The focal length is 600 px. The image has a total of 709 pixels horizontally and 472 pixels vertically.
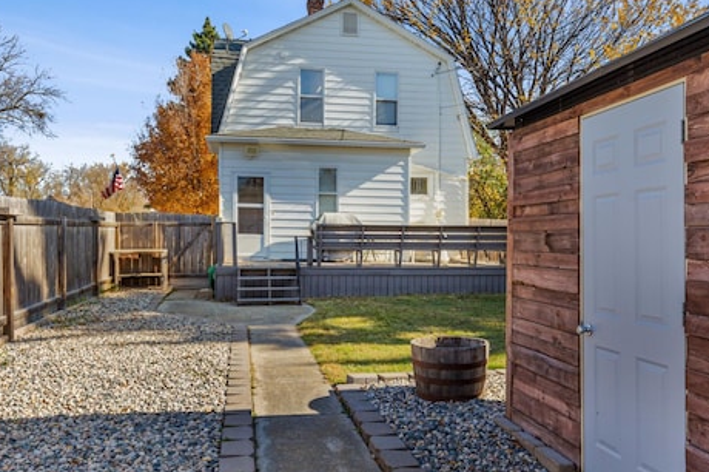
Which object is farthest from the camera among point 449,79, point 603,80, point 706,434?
point 449,79

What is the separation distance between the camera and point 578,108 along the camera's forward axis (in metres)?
3.93

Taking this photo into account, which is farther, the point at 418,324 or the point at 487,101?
the point at 487,101

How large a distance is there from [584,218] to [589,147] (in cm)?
45

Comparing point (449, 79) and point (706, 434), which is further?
point (449, 79)

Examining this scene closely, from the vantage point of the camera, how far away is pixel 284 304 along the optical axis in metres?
11.5

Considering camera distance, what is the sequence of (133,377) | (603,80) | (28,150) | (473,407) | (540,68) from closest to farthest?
(603,80) → (473,407) → (133,377) → (540,68) → (28,150)

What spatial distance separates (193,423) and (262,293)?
6.97 meters

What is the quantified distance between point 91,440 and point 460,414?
9.43 ft

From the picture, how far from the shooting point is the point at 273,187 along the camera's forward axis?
548 inches

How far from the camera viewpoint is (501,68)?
64.9 feet

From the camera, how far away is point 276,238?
14150mm

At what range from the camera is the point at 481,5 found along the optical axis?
19020 millimetres

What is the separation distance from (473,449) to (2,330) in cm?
657

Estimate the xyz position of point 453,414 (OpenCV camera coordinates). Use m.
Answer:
(0.82, 1.47, 5.05)

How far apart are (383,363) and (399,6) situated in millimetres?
16115

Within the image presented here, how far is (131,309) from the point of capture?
37.0 feet

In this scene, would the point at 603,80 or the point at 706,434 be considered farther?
the point at 603,80

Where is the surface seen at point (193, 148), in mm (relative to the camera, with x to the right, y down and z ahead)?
(-6575, -3563, 24268)

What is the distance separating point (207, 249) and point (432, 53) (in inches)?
318

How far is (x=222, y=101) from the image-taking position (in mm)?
15287

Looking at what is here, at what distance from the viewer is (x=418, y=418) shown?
4.88m

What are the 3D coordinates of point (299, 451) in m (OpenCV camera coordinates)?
(-0.38, 1.50, 4.25)
